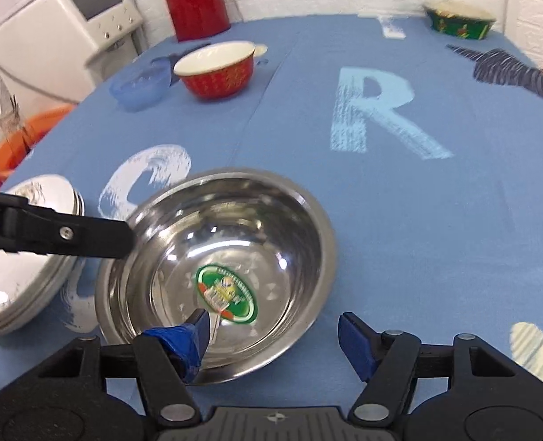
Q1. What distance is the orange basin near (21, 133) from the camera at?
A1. 27.0 inches

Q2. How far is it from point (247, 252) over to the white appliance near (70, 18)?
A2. 29.7 inches

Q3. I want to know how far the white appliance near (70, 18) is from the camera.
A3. 22.0 inches

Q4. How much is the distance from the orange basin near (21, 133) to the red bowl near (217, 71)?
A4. 27.6 inches

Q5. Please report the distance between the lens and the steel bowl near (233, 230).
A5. 9.2 inches

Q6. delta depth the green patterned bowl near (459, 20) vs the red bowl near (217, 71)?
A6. 4.4 inches

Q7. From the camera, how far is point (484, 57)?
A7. 16.9 inches

